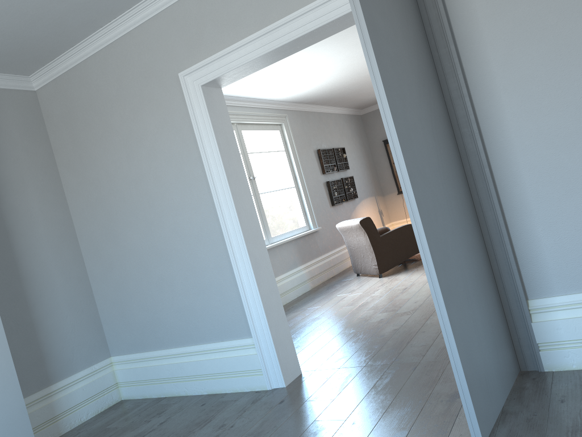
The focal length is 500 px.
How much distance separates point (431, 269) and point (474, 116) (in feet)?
3.04

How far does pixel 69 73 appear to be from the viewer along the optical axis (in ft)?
13.0

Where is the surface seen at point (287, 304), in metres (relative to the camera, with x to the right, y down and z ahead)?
(-0.04, 1.13, 6.36)

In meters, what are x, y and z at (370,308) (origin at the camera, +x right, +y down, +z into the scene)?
(0.78, 0.90, 4.90)

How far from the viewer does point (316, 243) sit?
7.55m

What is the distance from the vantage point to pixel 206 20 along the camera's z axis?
10.6 ft

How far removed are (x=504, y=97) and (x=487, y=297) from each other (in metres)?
0.98

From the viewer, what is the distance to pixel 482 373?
2.16 metres

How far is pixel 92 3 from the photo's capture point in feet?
10.6

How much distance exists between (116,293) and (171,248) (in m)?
0.75

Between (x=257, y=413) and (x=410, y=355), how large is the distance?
1.04m

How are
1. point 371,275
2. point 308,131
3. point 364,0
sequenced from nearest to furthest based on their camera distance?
point 364,0 < point 371,275 < point 308,131

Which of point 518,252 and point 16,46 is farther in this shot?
point 16,46

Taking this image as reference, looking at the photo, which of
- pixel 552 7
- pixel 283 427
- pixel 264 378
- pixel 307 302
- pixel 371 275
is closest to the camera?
pixel 552 7

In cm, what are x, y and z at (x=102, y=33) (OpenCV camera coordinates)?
(-136, -131, 364)

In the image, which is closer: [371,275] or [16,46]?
[16,46]

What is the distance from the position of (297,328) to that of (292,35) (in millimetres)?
2929

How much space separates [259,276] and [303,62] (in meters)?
3.30

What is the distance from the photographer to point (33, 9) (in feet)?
10.2

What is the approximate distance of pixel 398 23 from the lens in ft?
7.55

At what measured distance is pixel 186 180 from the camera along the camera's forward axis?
3.52 meters

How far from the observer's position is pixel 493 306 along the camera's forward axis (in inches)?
97.3
